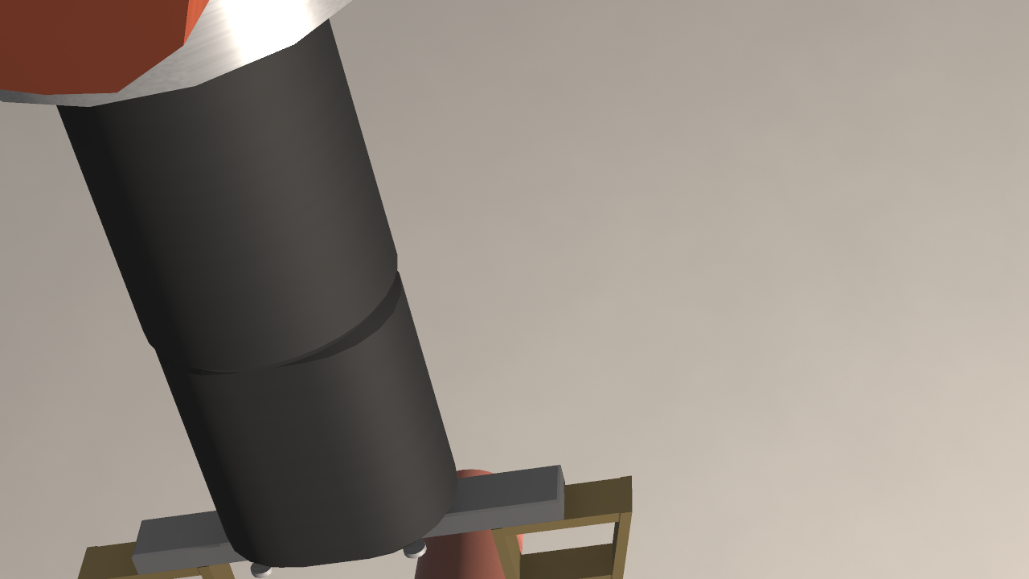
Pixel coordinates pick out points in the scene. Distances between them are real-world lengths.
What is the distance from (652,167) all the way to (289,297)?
2.276ft

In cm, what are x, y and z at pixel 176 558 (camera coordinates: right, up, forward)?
(-7.5, -6.0, 46.4)

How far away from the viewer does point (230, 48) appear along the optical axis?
354mm

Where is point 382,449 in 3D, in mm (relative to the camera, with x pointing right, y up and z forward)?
(-27, -33, 430)

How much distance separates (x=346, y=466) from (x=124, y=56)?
12.0 cm

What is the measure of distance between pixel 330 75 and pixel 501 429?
617 millimetres

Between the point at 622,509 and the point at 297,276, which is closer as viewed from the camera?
the point at 297,276

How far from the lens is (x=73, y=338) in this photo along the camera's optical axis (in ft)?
3.361

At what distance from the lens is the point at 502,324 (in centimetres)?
103.0

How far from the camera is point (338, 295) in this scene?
40.5cm

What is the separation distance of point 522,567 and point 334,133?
12.5 cm

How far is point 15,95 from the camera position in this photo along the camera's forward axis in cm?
36.2

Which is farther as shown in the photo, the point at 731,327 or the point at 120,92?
the point at 731,327

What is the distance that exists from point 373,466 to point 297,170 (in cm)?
7.3

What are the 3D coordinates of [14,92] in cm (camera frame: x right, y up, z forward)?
(-8.6, 3.4, 36.1)

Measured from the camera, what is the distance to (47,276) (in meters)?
1.044

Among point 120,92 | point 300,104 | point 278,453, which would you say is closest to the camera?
point 120,92

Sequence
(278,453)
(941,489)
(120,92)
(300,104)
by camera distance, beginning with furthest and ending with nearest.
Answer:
(941,489)
(278,453)
(300,104)
(120,92)

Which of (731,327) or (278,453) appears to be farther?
(731,327)

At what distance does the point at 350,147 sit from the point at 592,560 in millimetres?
121

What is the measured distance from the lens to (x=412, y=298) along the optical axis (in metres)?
1.037

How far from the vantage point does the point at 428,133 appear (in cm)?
109.1

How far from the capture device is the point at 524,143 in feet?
3.568
